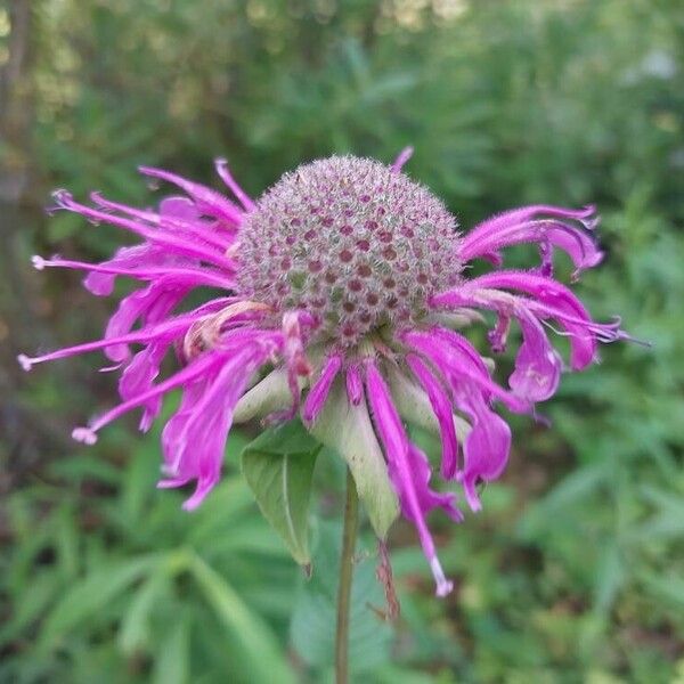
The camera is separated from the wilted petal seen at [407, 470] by 11.8 centimeters.
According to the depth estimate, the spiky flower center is 12.7 centimeters from the camera.
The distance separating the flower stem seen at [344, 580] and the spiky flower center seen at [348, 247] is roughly 3.5 centimeters.
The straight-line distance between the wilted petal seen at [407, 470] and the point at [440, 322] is 2.0 centimeters.
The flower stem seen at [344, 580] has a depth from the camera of 12.8 centimeters.
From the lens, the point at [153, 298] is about 13.6 centimeters away.
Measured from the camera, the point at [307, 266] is 12.7 centimeters away.
